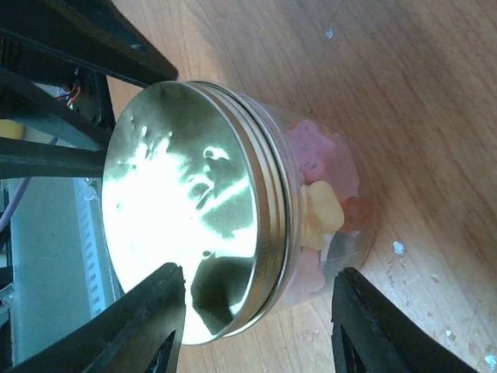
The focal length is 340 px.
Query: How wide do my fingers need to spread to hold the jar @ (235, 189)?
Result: approximately 6.8 cm
